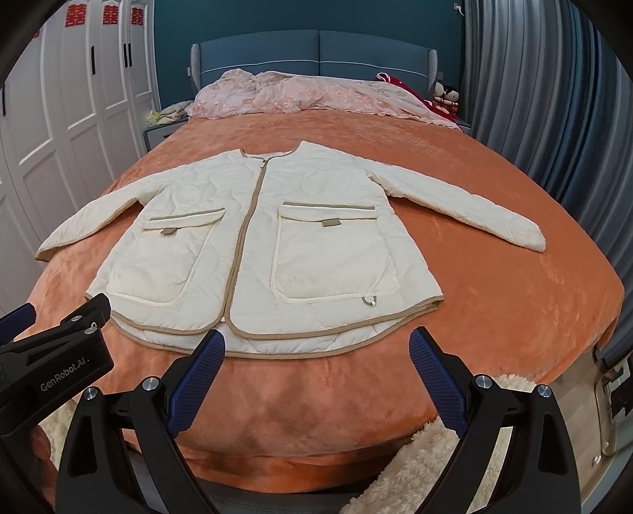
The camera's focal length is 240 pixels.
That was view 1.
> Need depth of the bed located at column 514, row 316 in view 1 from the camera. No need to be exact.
276 millimeters
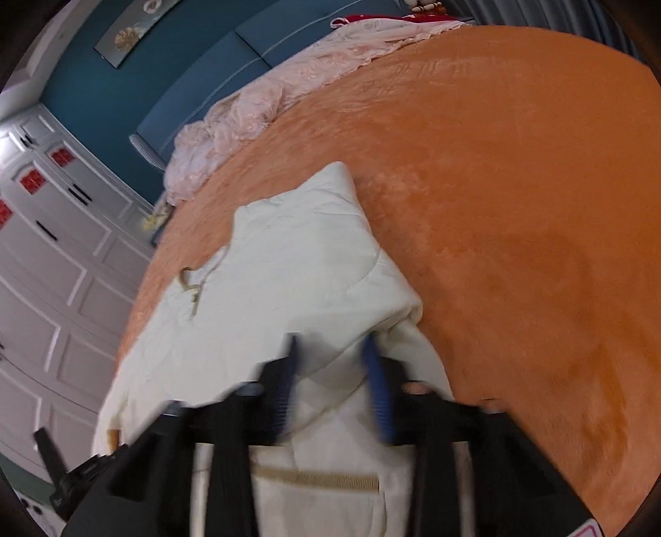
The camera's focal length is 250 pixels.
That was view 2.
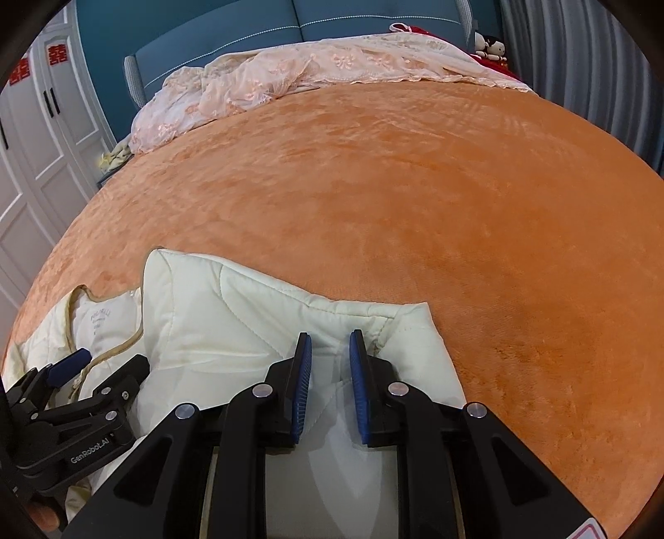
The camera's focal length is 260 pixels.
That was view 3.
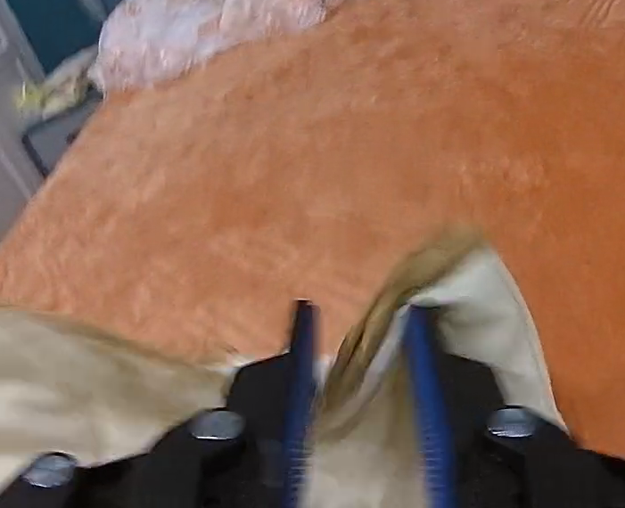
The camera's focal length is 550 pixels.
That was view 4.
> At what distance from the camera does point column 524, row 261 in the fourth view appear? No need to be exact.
428 millimeters
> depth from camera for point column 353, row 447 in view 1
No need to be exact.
201 millimeters
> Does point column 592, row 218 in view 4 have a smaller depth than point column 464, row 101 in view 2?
nope
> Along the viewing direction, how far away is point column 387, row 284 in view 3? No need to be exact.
138 millimeters
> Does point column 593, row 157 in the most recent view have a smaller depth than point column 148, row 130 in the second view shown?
yep
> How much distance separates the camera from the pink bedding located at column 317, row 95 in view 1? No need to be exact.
1203 millimeters
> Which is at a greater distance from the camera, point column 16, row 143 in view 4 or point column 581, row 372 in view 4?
point column 16, row 143 in view 4
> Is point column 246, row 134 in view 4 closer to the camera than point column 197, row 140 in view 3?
nope
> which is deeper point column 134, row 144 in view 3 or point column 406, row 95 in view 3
point column 134, row 144 in view 3
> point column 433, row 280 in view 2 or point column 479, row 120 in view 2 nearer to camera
point column 433, row 280 in view 2
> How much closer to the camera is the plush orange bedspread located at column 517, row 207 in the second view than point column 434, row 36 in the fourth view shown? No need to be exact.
751 millimeters
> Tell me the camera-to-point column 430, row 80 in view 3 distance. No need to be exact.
662 millimeters
